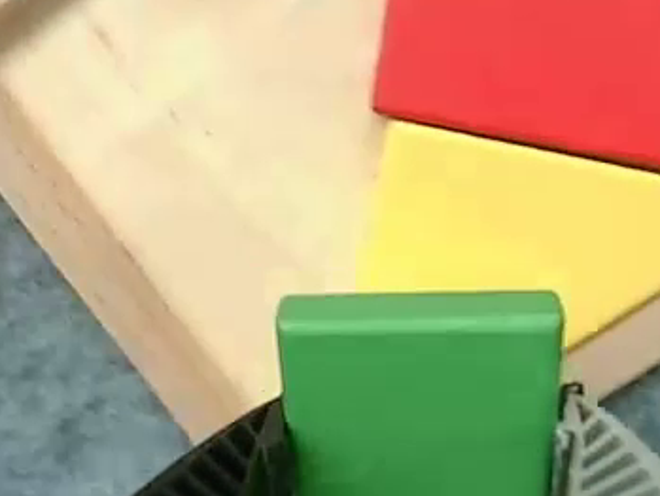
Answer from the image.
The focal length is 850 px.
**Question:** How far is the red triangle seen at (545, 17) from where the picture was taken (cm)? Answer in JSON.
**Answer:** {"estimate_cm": 14.1}

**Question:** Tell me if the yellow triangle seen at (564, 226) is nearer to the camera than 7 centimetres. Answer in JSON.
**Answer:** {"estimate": false}

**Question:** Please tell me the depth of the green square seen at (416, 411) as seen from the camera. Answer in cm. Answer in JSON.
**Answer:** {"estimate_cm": 11.6}

